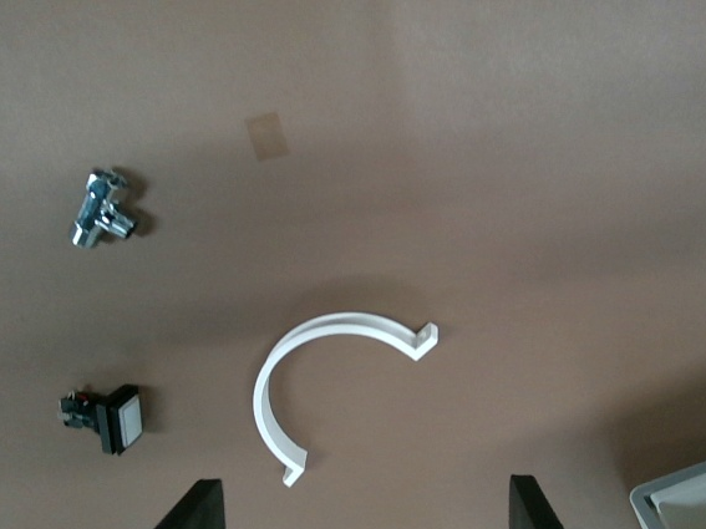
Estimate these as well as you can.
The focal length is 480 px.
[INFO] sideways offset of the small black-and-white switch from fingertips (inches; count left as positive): 9
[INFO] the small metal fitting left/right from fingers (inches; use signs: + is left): 8
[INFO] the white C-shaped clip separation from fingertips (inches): 9
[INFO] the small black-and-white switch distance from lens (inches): 15
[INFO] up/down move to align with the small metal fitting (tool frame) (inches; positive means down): -4
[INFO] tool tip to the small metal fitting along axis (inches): 7
